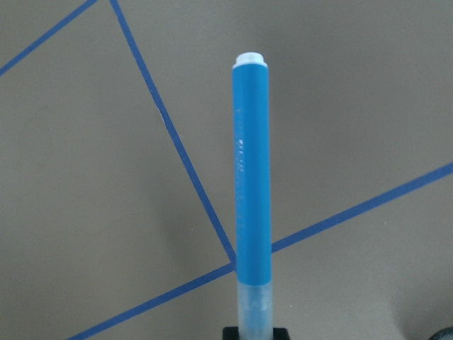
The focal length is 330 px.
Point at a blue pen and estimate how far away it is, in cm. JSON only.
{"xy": [250, 74], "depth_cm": 12.5}
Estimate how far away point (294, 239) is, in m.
0.366
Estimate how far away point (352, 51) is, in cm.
35.1
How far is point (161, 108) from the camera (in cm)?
41.7
